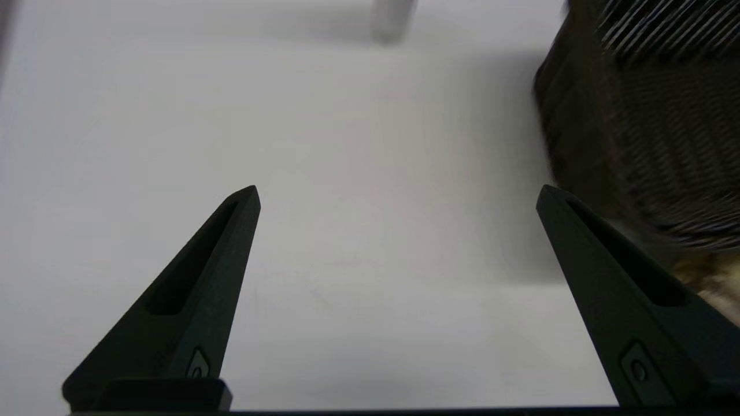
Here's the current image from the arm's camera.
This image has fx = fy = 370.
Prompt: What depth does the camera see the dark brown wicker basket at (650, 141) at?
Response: 32.7 centimetres

